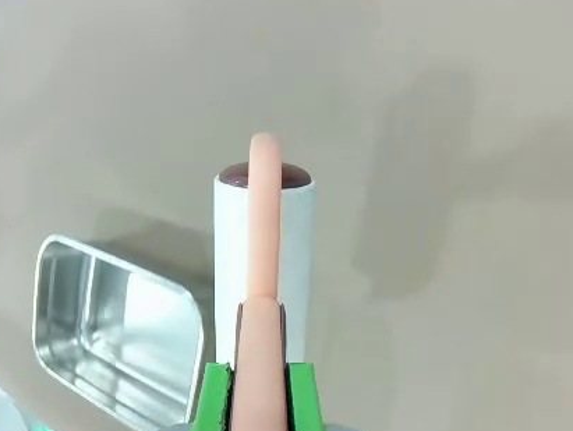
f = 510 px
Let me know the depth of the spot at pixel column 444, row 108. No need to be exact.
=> 31 cm.
